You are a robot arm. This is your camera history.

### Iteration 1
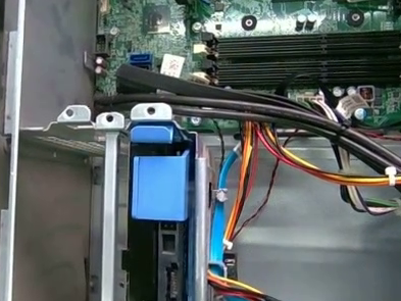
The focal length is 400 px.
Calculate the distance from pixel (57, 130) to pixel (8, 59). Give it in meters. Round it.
About 0.04 m.
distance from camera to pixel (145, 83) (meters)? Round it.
About 0.25 m.
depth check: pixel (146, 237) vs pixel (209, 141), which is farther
Pixel (209, 141).
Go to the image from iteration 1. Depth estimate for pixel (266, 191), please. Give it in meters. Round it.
About 0.32 m.

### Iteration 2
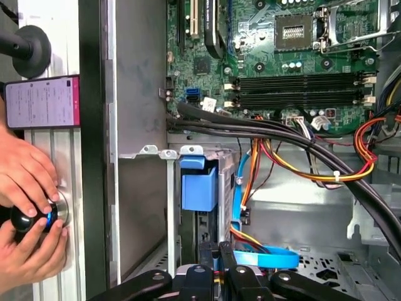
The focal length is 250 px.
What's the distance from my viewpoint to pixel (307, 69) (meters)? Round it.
About 0.29 m.
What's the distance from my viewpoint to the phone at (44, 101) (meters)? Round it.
About 0.39 m.
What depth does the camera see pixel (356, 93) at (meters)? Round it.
About 0.27 m.

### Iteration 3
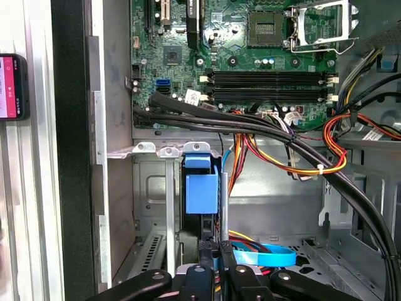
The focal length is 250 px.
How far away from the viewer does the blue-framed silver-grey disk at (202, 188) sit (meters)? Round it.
About 0.16 m.
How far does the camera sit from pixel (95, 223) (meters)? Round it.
About 0.15 m.
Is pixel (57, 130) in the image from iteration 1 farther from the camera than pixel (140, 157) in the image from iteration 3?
No.
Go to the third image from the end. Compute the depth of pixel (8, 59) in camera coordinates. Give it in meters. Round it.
About 0.17 m.
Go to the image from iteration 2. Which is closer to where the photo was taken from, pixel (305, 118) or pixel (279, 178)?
Pixel (305, 118).
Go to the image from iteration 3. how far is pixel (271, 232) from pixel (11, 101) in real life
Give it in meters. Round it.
About 0.37 m.
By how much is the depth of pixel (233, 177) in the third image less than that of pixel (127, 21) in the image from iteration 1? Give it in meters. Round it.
0.07 m.
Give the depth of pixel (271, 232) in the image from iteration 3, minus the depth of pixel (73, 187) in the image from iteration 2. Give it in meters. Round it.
-0.07 m.
